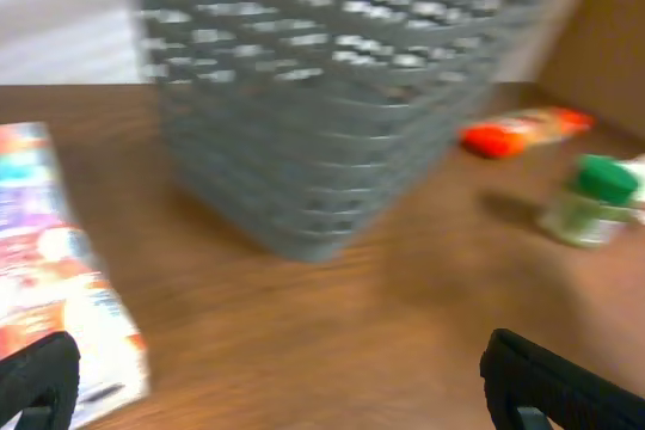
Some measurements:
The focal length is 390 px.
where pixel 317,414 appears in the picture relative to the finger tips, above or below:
Below.
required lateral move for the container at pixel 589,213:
Right.
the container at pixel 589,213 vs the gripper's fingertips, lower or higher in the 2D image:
Higher.
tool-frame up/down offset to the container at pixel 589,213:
0.104 m down.
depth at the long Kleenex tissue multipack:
0.206 m.
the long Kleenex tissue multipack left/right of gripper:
Left.
